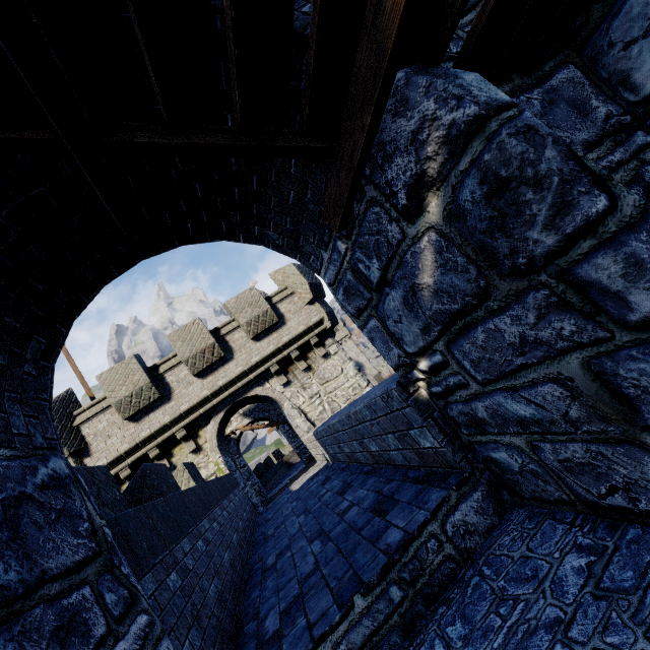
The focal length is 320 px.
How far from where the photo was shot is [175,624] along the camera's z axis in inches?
104

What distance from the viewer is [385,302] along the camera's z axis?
285cm

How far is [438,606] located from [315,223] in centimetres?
331

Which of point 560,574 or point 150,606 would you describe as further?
point 150,606

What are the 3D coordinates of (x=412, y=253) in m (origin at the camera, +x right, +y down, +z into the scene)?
(0.60, -0.49, 2.23)

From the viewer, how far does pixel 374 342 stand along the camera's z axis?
3453 mm

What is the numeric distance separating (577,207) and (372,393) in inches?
136

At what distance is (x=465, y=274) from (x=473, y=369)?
0.80m

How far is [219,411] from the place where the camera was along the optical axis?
12180 mm

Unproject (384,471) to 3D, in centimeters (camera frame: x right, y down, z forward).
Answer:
(90, 223, 494)

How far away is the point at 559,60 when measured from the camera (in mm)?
2156

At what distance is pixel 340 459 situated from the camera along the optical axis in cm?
796

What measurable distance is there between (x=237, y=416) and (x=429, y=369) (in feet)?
61.7

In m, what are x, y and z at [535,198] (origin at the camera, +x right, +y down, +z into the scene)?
(0.94, -0.57, 1.46)

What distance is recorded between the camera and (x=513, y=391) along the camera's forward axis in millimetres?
2195

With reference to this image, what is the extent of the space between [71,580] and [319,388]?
11397 mm

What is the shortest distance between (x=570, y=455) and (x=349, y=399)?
11320mm

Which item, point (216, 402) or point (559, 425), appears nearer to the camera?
point (559, 425)

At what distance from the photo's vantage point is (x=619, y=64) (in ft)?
6.73

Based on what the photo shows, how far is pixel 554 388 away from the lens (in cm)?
191

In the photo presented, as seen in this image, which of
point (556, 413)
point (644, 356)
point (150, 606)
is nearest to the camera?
point (644, 356)

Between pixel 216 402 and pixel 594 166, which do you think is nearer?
pixel 594 166

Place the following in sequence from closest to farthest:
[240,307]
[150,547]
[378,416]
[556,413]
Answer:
[556,413] → [150,547] → [378,416] → [240,307]
